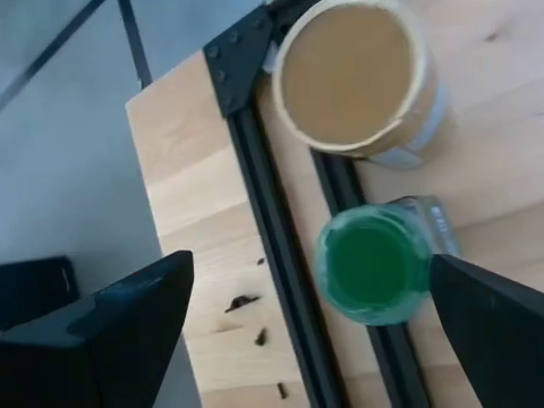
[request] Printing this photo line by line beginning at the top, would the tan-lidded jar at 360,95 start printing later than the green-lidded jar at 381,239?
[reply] no
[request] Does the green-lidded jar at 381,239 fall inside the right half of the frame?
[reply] yes
